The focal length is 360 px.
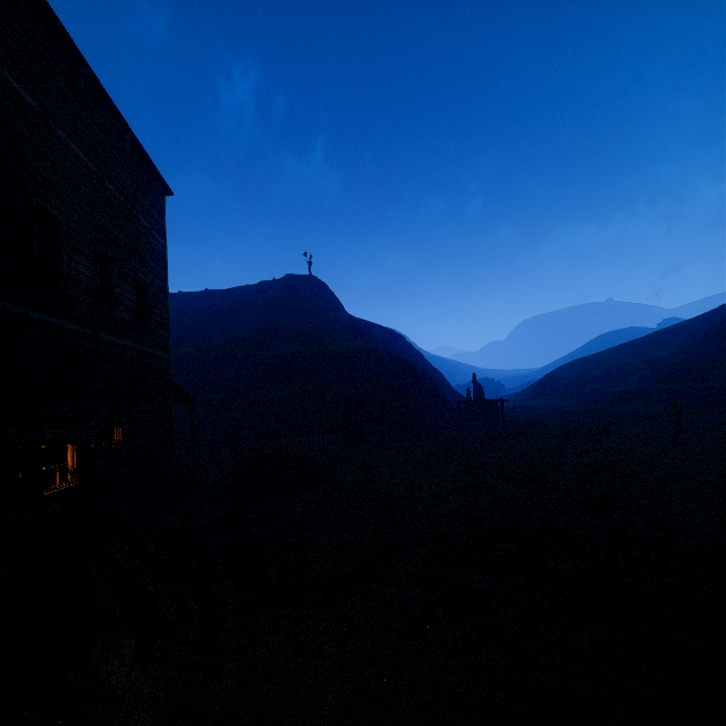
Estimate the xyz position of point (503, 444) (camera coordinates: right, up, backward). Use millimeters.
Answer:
(7140, -4134, -18500)

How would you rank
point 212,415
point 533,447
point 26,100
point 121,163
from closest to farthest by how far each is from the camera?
point 26,100 → point 121,163 → point 533,447 → point 212,415

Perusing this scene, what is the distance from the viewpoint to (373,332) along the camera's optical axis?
4366 cm

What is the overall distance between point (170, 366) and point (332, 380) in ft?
49.7

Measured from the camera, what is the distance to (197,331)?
4050 centimetres

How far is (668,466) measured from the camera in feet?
37.6

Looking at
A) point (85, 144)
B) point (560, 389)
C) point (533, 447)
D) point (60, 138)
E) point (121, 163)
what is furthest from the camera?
point (560, 389)

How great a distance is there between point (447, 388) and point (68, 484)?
43.8 metres

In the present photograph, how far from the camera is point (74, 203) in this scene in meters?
7.81

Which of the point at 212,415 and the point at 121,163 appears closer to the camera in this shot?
the point at 121,163

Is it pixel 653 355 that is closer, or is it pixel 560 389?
pixel 653 355

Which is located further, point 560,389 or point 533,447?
point 560,389

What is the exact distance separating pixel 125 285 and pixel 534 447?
1700cm

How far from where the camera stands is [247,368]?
94.5 ft

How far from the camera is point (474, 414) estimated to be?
72.3ft

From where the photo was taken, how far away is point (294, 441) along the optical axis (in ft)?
68.6

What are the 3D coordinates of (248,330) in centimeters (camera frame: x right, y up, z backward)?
(-1216, 345, -3872)

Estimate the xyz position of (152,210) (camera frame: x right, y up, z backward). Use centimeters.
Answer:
(-697, 505, -1202)

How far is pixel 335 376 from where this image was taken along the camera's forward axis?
89.6 feet

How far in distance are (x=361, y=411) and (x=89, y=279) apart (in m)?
16.9

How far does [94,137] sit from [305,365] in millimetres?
20623

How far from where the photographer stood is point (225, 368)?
97.7 feet

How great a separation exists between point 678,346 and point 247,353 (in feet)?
143
